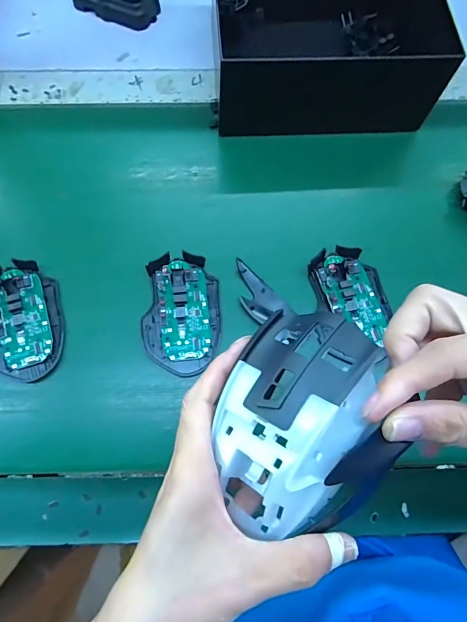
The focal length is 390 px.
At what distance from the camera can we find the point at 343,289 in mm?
374

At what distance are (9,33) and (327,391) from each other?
0.583m

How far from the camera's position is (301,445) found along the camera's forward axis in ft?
0.544

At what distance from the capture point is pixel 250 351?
196mm

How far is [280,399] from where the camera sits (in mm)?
173

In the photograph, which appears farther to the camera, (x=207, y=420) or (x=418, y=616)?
(x=418, y=616)

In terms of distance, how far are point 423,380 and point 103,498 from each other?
27.6 centimetres

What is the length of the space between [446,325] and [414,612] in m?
0.174

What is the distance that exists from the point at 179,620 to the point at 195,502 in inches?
1.67

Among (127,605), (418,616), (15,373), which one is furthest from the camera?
(15,373)

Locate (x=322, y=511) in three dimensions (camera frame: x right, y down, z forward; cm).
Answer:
(4.1, 9.4, 17.7)

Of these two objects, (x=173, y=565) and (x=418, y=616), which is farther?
(x=418, y=616)

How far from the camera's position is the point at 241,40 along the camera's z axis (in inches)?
18.08

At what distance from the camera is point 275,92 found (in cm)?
41.9

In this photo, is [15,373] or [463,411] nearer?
[463,411]

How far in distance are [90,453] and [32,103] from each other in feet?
1.307

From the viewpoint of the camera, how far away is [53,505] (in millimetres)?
308

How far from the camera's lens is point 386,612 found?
226 mm

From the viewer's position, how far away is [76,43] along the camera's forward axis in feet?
1.594

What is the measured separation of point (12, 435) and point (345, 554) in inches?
11.35

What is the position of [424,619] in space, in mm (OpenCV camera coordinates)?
(109, 177, 218)

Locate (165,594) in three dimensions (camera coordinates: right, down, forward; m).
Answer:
(-0.027, 0.114, 0.148)

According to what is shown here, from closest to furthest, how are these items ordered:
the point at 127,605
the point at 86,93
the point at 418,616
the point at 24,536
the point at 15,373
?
the point at 127,605 < the point at 418,616 < the point at 24,536 < the point at 15,373 < the point at 86,93
